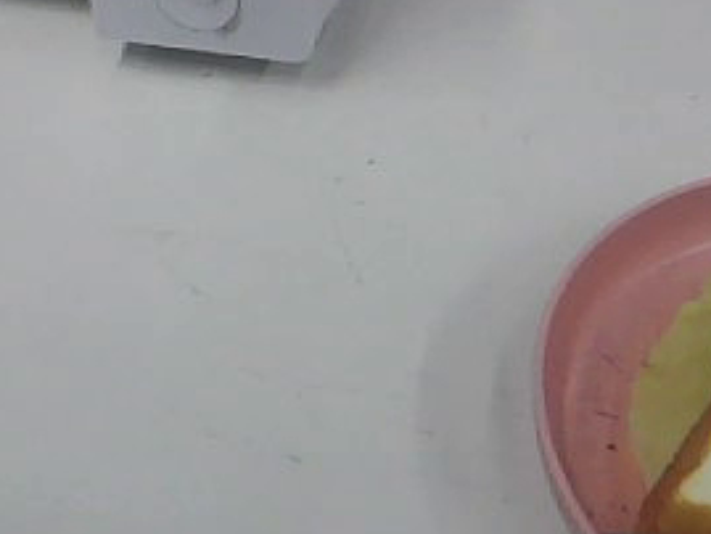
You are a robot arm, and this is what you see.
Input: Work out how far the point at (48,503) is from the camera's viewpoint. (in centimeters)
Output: About 41.6 cm.
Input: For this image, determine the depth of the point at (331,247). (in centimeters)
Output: About 49.3 cm.
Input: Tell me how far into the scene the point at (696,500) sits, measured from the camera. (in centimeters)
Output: About 35.9 cm.
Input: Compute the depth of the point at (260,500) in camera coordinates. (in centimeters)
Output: About 41.7 cm.
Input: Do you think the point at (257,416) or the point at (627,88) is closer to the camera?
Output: The point at (257,416).
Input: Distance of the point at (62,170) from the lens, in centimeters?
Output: About 52.1 cm.
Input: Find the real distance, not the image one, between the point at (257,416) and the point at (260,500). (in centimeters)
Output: About 3.3 cm.
